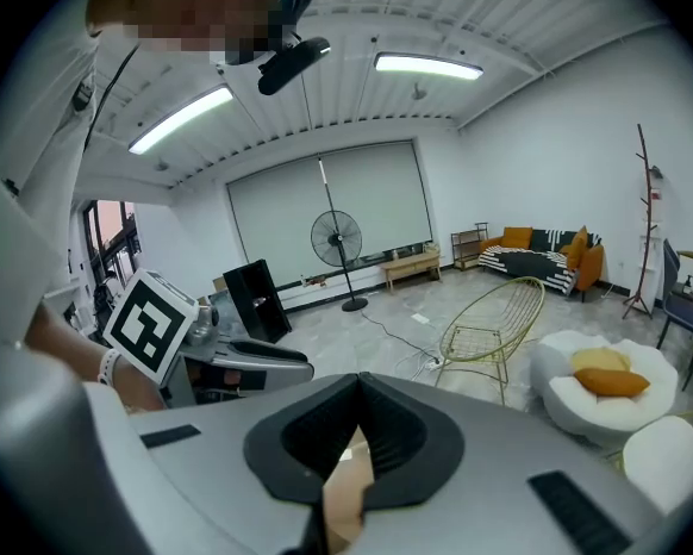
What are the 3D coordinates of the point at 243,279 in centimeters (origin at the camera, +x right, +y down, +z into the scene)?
(-119.0, 1.2, 195.6)

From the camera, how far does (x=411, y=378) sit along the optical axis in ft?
3.713

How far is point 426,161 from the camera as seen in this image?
279.3 centimetres

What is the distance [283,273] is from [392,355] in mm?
2468

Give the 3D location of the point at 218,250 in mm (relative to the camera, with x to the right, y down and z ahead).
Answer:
(-2306, -498, 2915)

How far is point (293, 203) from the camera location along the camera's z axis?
300.3 cm

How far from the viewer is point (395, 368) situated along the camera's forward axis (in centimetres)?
128.3

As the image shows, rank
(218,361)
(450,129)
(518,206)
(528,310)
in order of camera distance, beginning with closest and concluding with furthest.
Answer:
(218,361) → (528,310) → (518,206) → (450,129)

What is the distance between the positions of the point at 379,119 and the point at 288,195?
6.741 ft

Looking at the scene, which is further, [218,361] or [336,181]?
[336,181]

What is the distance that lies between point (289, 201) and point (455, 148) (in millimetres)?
3279

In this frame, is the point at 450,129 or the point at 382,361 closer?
the point at 382,361

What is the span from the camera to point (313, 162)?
2.877 meters

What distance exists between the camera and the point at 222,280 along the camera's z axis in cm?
293.7

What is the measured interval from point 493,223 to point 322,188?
10.406ft

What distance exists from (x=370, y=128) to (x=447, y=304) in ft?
10.007

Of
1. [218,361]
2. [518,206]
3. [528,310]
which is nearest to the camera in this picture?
[218,361]

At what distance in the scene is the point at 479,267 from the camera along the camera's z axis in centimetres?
282.7

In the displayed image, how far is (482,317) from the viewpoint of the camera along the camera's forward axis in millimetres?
1513

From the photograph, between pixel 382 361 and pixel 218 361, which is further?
pixel 382 361

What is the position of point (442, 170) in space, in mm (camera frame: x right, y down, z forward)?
(1733, -2000, 2827)

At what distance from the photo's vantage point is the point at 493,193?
2482 millimetres

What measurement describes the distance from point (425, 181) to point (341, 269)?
2.252 metres
